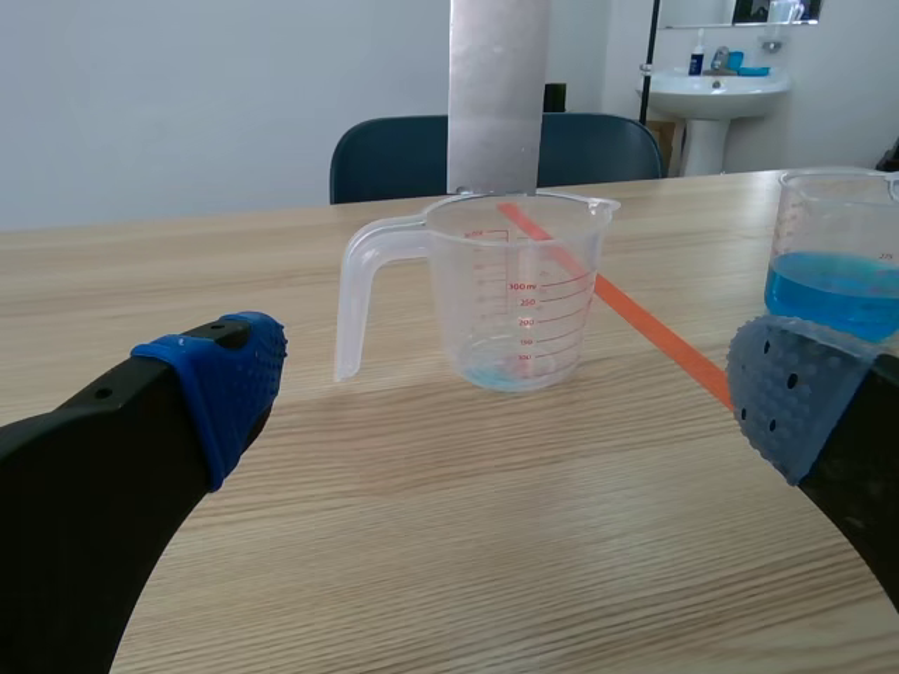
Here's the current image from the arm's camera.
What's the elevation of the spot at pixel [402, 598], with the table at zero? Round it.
Its height is 0 in.

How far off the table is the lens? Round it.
It's 7 in up.

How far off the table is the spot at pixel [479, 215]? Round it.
Its height is 3 in.

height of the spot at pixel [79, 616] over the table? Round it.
Its height is 4 in.

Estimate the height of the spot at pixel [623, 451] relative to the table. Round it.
It's 0 in up.

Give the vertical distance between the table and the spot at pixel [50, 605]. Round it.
Its height is 4 in.

